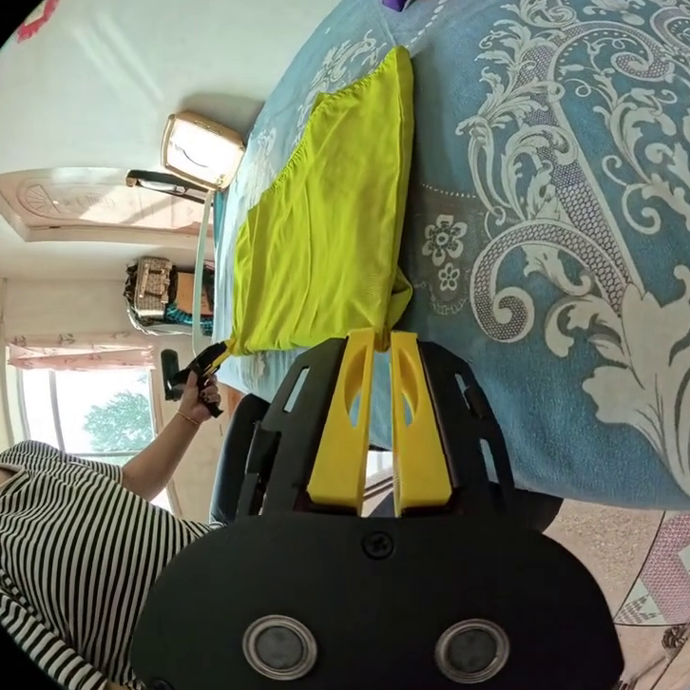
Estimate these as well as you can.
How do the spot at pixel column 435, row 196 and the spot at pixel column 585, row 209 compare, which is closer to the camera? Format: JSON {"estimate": "spot at pixel column 585, row 209"}
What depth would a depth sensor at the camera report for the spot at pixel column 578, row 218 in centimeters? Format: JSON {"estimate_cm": 11.1}
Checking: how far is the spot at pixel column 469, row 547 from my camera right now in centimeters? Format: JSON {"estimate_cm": 4.2}
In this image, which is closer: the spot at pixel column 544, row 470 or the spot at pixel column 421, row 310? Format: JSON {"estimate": "spot at pixel column 544, row 470"}
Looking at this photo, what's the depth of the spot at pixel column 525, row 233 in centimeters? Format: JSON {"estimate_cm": 14.3}
